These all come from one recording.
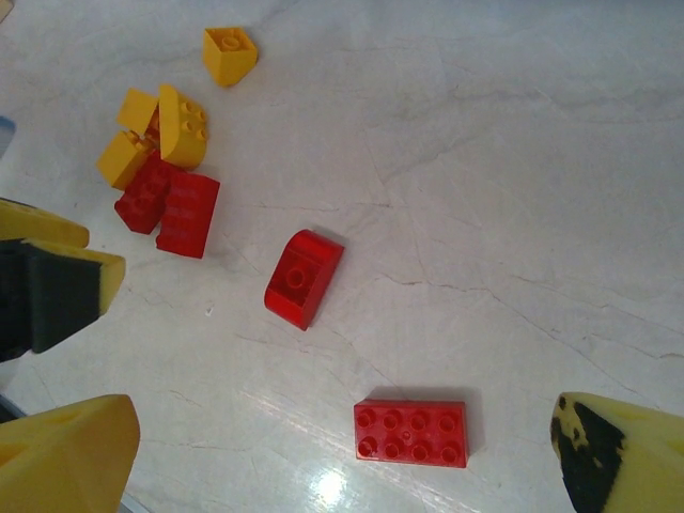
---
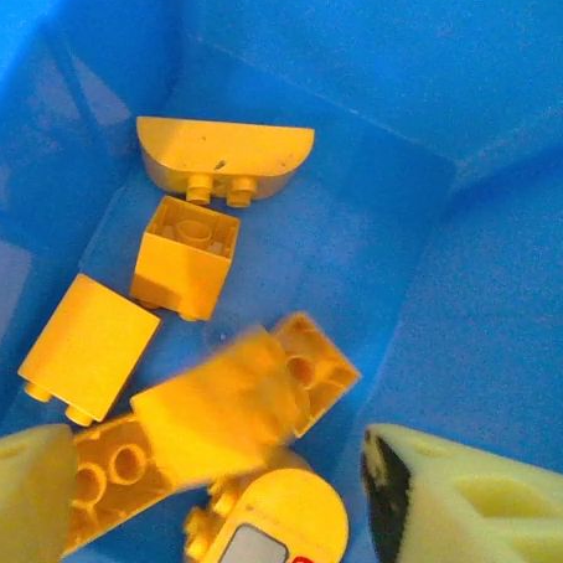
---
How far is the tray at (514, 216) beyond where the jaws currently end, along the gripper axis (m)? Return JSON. {"result_m": 0.080}
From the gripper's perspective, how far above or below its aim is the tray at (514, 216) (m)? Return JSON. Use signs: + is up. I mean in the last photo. {"up_m": 0.018}
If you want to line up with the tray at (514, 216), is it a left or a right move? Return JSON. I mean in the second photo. {"result": "right"}
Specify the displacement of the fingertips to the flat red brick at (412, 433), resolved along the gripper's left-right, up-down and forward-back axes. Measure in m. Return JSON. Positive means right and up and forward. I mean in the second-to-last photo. {"right_m": 0.041, "up_m": -0.123, "forward_m": 0.103}
